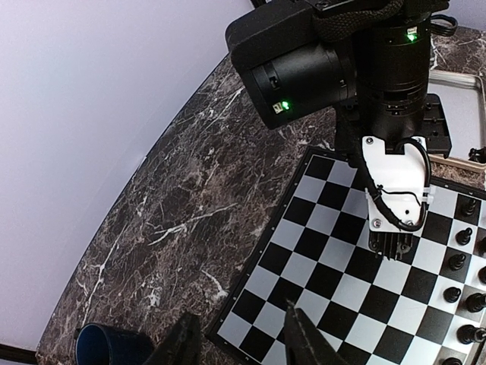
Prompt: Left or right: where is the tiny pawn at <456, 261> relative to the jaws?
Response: Right, as far as I can tell.

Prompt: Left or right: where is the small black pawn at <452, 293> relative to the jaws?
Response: Right, as far as I can tell.

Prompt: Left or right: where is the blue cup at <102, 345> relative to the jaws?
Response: Left, as far as I can tell.

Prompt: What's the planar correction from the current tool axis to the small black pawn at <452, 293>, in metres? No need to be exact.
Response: Shift 0.20 metres to the right and 0.08 metres down.

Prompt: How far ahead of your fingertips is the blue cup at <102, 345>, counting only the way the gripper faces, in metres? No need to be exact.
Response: Approximately 0.11 metres.

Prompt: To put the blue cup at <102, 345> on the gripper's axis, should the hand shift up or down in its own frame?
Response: In the end effector's frame, the vertical direction toward the blue cup at <102, 345> is down.

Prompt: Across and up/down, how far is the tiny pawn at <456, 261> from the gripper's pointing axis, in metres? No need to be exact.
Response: Aligning the claw with the tiny pawn at <456, 261> in gripper coordinates takes 0.21 metres to the right and 0.06 metres down.

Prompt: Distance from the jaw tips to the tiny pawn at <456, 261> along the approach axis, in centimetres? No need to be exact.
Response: Something like 7 centimetres.

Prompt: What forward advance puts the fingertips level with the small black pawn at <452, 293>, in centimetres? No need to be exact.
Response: Looks like 5 centimetres.

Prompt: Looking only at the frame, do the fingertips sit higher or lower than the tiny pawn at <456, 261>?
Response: In the frame, the fingertips appear lower than the tiny pawn at <456, 261>.

